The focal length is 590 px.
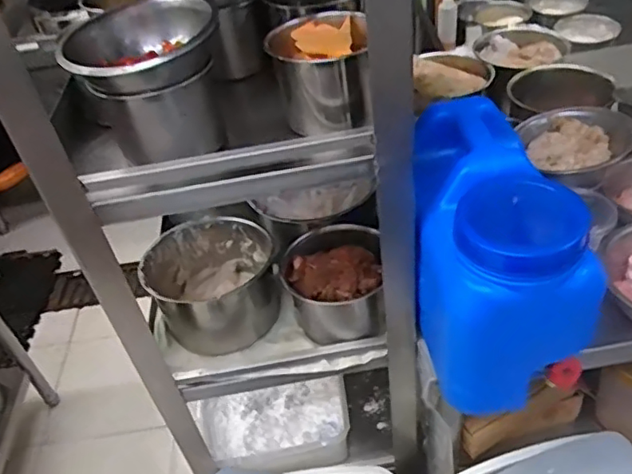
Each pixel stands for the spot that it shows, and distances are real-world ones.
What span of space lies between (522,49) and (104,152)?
2.810ft

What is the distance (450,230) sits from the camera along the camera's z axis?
1.937 ft

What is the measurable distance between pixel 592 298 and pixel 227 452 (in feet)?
2.246

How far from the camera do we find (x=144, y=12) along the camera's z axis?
23.88 inches

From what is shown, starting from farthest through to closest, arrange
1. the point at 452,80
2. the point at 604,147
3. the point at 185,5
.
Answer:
1. the point at 452,80
2. the point at 604,147
3. the point at 185,5

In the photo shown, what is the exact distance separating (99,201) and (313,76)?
0.238m

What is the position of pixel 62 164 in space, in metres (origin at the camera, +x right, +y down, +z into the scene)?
(-0.276, -0.077, 0.668)

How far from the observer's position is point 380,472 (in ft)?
2.927

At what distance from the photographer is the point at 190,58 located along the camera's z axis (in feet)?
1.827

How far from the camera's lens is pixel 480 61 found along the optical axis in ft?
3.618

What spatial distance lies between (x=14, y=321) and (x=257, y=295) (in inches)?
73.95

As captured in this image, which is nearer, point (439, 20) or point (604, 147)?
point (604, 147)

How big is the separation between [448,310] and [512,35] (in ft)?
2.833

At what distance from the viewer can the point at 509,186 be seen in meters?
0.576

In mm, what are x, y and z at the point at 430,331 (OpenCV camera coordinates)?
(140, 116, 710)

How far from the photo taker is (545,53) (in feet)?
3.738

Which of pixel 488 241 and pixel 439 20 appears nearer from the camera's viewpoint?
pixel 488 241

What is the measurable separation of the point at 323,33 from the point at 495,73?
0.558 metres

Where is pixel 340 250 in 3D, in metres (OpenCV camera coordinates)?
(0.033, 0.020, 0.799)

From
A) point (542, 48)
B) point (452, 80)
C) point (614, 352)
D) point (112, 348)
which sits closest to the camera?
point (614, 352)

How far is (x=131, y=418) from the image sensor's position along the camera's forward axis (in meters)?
1.791

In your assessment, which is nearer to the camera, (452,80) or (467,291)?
(467,291)

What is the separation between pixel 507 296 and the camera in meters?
0.542
